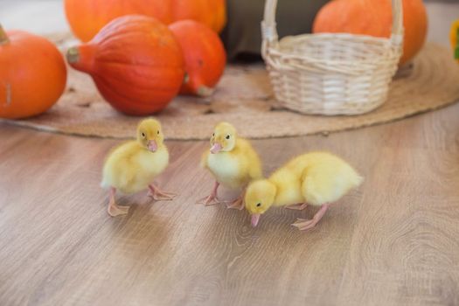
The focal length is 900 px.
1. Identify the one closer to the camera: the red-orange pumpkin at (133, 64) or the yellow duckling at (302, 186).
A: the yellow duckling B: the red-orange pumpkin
A
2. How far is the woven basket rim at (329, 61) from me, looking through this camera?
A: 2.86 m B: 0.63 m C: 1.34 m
C
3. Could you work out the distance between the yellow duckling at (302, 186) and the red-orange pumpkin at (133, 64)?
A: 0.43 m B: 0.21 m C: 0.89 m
A
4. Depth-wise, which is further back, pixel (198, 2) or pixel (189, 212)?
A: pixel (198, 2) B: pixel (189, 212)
A
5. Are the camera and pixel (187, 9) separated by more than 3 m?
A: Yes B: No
B
